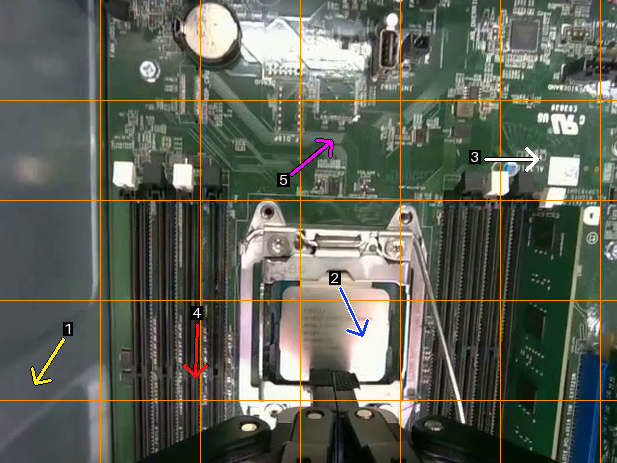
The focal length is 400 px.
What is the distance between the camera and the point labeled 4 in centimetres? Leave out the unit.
16.5
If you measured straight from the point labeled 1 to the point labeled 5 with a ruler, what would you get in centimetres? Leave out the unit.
13.0
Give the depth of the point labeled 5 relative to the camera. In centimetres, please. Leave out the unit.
16.0
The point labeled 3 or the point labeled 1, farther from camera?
point labeled 3
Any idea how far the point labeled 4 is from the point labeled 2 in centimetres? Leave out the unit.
7.2
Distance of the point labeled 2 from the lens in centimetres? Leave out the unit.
16.0
